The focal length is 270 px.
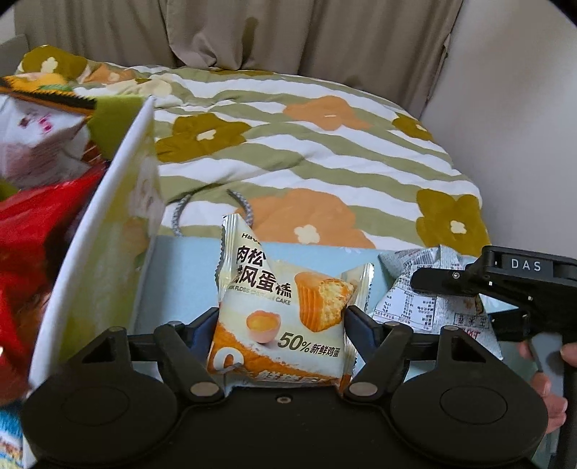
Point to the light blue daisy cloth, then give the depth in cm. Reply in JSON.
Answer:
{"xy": [186, 275], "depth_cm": 21.8}

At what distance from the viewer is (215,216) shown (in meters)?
0.497

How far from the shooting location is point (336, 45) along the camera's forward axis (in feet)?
3.112

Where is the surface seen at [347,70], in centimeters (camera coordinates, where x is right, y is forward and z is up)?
(29.9, 104.2, 84.9)

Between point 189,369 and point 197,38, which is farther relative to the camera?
point 197,38

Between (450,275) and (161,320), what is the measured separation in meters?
0.218

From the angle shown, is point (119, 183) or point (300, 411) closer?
point (300, 411)

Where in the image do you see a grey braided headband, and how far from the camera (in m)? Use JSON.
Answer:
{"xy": [212, 213], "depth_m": 0.501}

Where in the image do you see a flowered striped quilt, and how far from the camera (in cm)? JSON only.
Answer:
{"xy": [307, 143], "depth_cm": 66.0}

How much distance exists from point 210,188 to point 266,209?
0.422ft

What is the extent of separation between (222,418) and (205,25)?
1278 mm

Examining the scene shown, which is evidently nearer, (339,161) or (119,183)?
(119,183)

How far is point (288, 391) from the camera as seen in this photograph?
61 mm

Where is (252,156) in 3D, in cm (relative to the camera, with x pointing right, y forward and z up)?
(-7.2, 57.9, 21.2)

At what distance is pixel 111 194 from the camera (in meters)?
0.107

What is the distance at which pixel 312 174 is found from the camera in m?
0.623

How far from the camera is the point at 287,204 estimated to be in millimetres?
540

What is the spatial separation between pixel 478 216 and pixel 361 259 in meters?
0.606

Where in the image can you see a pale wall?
(522, 126)

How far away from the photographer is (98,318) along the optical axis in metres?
0.106

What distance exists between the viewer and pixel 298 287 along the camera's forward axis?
0.134 metres
